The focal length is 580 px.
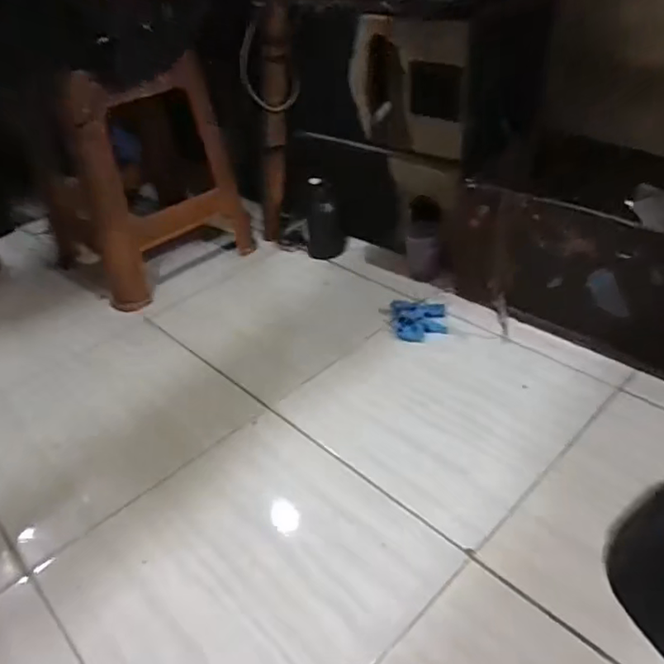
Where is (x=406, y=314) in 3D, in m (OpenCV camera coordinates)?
(0.141, -0.034, 1.095)

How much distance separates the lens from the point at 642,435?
847 mm

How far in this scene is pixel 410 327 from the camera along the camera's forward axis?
107.6 cm

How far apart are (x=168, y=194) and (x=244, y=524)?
993mm

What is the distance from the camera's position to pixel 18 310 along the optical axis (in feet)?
4.01

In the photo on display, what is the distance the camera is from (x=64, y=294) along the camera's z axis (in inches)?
51.27

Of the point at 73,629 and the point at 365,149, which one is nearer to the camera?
the point at 73,629

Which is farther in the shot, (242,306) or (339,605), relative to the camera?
(242,306)

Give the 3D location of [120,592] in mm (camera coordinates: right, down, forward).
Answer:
(-260, 320, 711)

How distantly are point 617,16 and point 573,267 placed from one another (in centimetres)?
49.1

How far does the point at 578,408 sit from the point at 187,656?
0.64 metres

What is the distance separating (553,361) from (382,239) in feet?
1.64

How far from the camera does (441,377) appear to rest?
38.37 inches

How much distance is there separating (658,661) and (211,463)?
0.58 m

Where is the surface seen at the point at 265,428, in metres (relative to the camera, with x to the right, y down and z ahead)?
(-0.102, 0.148, 0.888)

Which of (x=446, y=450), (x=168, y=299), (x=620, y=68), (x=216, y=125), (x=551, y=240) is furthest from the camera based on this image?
(x=168, y=299)

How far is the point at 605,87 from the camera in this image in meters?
1.14

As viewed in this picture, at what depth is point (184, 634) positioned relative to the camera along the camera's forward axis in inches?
26.01

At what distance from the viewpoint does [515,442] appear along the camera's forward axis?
857 mm

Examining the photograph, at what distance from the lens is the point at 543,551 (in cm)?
72.0

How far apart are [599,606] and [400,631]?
0.746ft

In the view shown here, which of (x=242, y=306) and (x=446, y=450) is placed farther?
(x=242, y=306)

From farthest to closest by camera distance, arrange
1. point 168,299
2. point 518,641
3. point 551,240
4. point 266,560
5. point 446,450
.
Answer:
point 168,299 → point 551,240 → point 446,450 → point 266,560 → point 518,641
